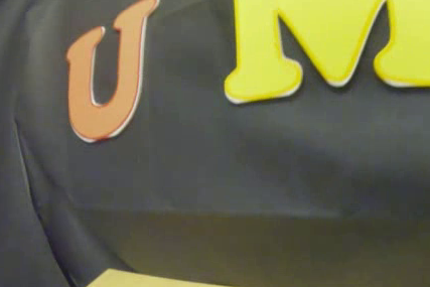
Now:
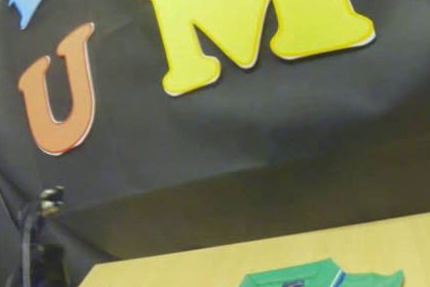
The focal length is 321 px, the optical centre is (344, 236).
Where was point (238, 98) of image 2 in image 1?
[319, 123]
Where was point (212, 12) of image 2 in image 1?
[306, 5]
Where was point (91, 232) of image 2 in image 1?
[110, 234]
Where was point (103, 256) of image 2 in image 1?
[118, 263]
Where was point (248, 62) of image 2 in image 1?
[339, 79]
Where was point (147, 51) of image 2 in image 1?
[215, 41]
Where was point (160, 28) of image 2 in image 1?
[236, 14]
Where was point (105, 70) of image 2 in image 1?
[160, 55]
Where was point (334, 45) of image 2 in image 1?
out of view
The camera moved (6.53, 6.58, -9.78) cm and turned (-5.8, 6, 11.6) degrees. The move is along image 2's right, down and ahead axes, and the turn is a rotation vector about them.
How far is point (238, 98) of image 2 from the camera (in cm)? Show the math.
In image 1: (319, 123)
Lens distortion: too large to triangulate
Depth by eye ≈ 43.6 cm
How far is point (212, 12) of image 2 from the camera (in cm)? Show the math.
In image 1: (306, 5)
Lens distortion: too large to triangulate
Depth by eye ≈ 34.3 cm
